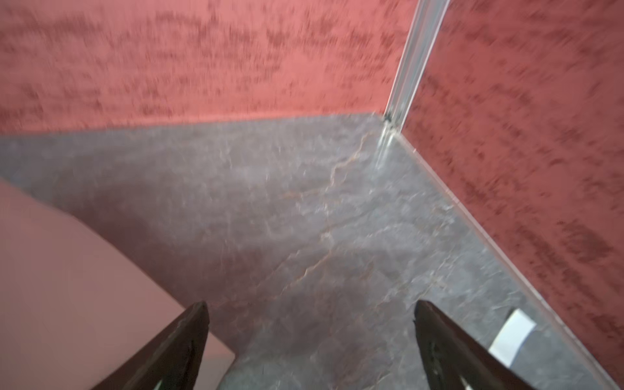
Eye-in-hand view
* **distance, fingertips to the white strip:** 21.1 cm.
